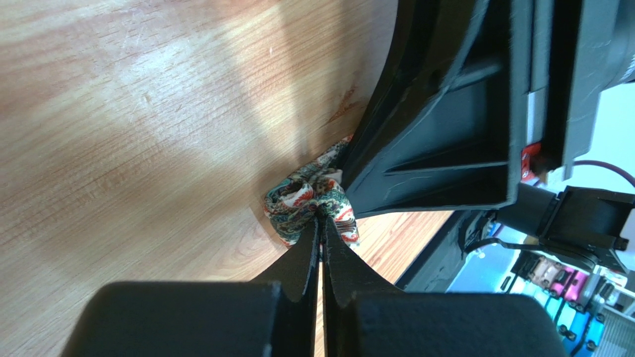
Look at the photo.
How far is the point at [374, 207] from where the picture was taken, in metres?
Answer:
0.154m
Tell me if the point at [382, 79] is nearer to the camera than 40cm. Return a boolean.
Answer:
True
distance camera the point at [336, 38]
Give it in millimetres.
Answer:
145mm
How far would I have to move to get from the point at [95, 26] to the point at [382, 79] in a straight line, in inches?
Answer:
4.3in
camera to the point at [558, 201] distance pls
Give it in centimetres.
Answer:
37.7cm
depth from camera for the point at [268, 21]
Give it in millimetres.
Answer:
118mm
